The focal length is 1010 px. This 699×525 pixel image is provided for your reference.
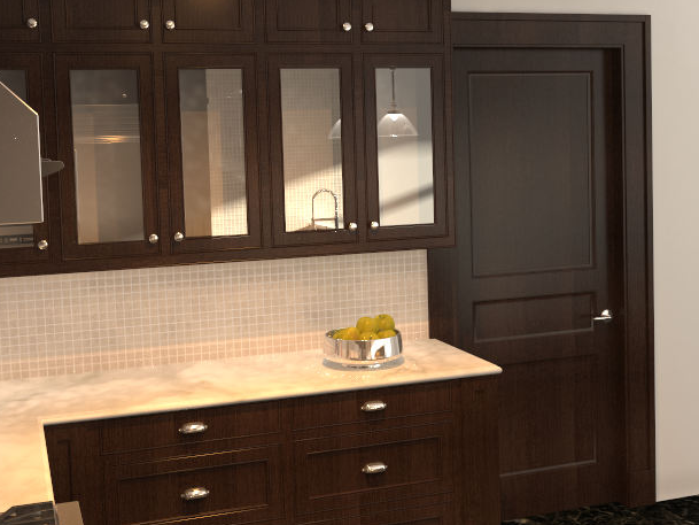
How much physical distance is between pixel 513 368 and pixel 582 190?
898 millimetres

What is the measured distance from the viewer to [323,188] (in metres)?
3.95

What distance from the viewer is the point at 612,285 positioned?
15.9 feet

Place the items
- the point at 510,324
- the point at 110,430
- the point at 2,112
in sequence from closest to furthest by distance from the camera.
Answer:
the point at 2,112 < the point at 110,430 < the point at 510,324

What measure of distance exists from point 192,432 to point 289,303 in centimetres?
88

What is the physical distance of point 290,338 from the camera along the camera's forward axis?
4.27 metres

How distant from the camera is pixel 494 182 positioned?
4.61 m

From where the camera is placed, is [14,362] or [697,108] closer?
[14,362]

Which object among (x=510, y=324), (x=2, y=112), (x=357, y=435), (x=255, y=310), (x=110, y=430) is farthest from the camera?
(x=510, y=324)

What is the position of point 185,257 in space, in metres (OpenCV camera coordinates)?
(-0.61, -0.02, 3.79)

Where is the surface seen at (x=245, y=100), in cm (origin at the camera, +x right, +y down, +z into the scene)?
(-39, -61, 381)

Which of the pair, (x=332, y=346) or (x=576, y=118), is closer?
(x=332, y=346)

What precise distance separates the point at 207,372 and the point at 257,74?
116cm

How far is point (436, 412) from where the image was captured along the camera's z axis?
3.86 meters

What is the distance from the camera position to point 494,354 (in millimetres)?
4688

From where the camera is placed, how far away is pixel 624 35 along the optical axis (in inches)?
183

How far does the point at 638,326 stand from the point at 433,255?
44.7 inches

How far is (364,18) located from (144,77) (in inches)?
35.1

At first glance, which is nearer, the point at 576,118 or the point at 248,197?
the point at 248,197

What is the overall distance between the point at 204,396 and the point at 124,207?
2.47 ft

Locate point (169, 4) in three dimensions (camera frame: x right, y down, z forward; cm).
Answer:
(-66, -95, 368)

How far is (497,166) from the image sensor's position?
4.61 metres

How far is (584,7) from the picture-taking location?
4.57 m
